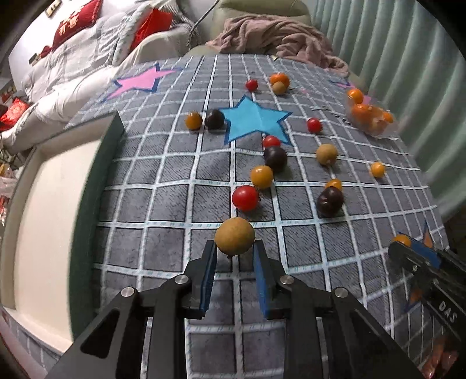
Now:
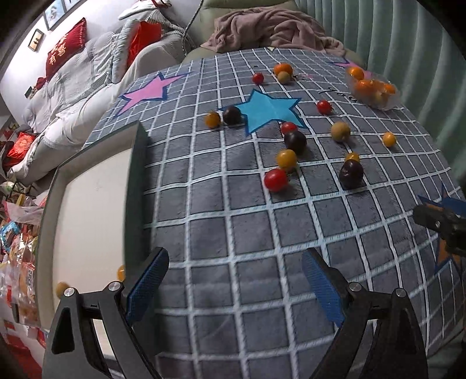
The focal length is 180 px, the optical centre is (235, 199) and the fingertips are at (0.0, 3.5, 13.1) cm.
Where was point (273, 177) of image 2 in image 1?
[243, 194]
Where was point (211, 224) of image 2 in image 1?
[169, 234]
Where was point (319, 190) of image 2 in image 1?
[291, 215]
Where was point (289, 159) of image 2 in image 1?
[264, 176]
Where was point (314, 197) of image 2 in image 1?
[285, 221]
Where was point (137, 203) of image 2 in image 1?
[95, 199]
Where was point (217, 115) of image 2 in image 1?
[198, 117]
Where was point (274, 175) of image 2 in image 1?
[244, 191]
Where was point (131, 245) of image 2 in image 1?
[80, 242]
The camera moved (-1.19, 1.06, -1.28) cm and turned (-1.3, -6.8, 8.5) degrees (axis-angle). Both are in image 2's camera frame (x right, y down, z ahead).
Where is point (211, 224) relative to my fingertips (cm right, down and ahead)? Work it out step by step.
In image 1: (169, 234)
Lens distortion: too large to triangulate
Depth ≈ 16.2 cm
Right of the camera = (x − centre x) × depth / focal length = (211 − 235) × 16.2 / 180 = -2.2 cm
Down from the camera = (y − centre y) × depth / focal length = (224 − 199) × 16.2 / 180 = 2.2 cm
From the fingertips = (right, down, depth) − fingertips = (-2.2, 2.2, 16.2) − (0.0, 3.5, 13.1) = (-2.2, -1.3, 3.1) cm
Would closing now pinch that exact spot? no
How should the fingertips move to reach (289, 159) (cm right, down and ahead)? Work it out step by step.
In image 1: (264, 176)
Lens distortion: small
With the camera's turn undone = (264, 176) rotated by (1.3, 6.8, -8.5) degrees = (282, 165)
Shift in x = 282 − 289 = -7 px, too small to triangulate
Depth ≈ 16.9 cm
Right of the camera ≈ 5.4 cm
Down from the camera ≈ -4.0 cm
From the fingertips = (right, down, depth) − fingertips = (5.4, -4.0, 16.9) − (0.0, 3.5, 13.1) = (5.4, -7.5, 3.8) cm
Would closing now pinch that exact spot? no
